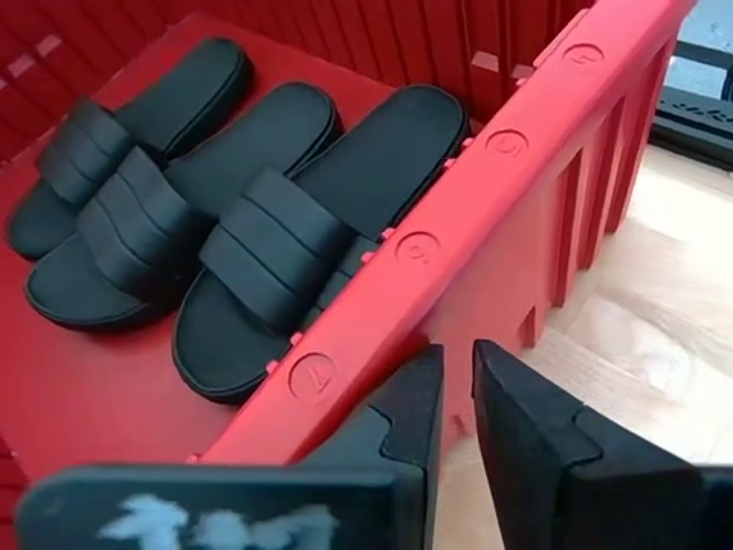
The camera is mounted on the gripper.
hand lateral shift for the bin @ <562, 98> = Right 26 millimeters
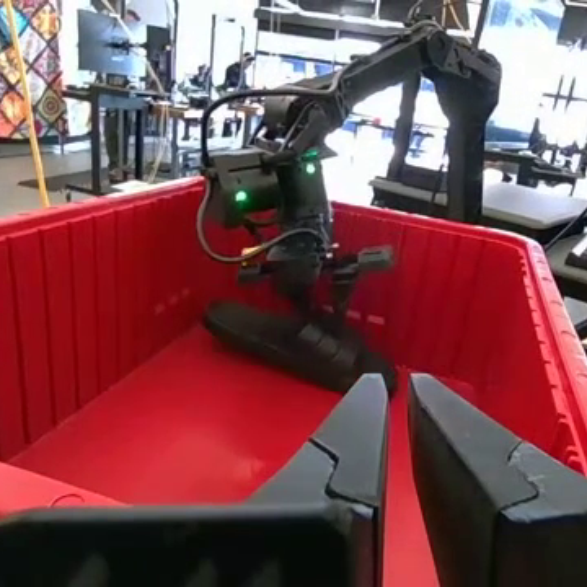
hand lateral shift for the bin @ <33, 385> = Left 268 millimeters
